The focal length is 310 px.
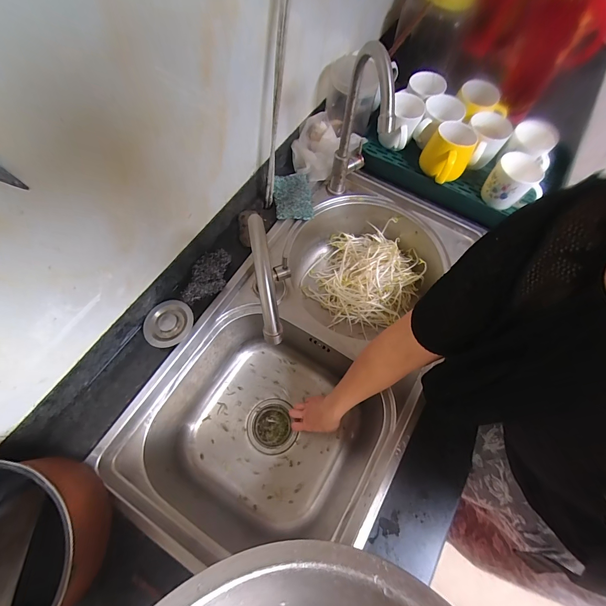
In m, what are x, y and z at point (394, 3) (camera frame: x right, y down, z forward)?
(0.222, -0.726, 0.740)

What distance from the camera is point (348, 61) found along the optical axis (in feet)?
2.073

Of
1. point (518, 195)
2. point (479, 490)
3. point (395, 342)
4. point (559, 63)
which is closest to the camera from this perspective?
point (395, 342)

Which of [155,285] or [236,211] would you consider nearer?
[155,285]

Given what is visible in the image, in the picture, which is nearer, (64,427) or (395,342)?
(395,342)

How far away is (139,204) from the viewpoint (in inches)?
15.79

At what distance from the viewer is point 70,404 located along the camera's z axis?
0.481 m

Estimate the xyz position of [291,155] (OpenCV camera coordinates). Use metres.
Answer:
(-0.025, -0.327, 0.676)

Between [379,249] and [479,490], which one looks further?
[379,249]

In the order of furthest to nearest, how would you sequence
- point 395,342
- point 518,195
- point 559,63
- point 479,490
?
1. point 559,63
2. point 518,195
3. point 479,490
4. point 395,342

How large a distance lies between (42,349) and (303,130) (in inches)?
23.70

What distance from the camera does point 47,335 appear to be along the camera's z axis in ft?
1.251

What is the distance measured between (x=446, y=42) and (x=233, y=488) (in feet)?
3.554

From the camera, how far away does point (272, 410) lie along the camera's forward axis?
668mm

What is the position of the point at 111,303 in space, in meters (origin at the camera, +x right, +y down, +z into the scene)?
(-0.283, 0.001, 0.451)

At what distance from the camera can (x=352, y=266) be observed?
2.366 ft

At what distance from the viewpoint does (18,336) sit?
1.125 ft

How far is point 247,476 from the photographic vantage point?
61.1cm

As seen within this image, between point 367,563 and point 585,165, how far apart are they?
1.317 meters

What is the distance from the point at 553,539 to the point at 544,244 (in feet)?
1.201

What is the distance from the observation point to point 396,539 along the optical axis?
43.5 centimetres

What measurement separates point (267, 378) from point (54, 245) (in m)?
0.472

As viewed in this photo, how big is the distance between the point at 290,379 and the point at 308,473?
0.626 ft
